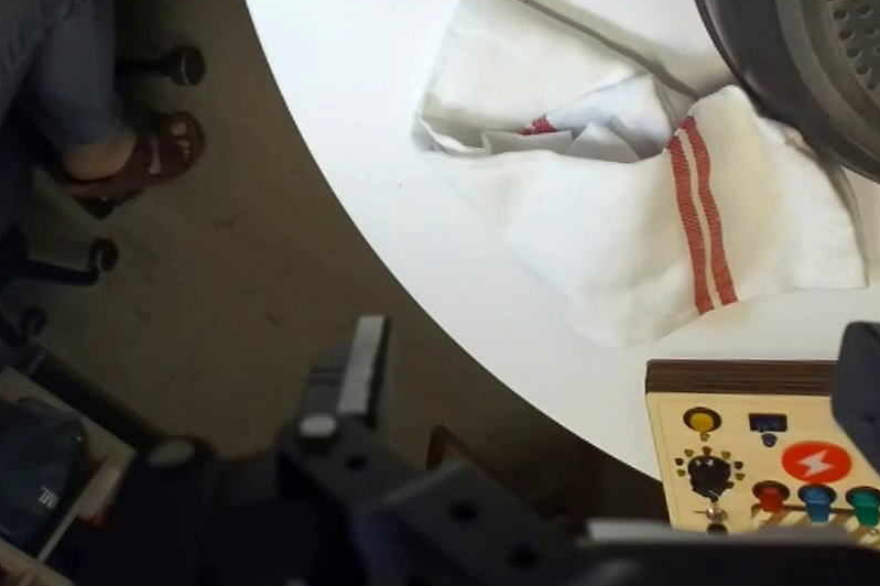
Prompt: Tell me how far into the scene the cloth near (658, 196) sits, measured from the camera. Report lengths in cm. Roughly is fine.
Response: 39 cm

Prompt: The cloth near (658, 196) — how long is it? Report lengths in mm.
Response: 249 mm

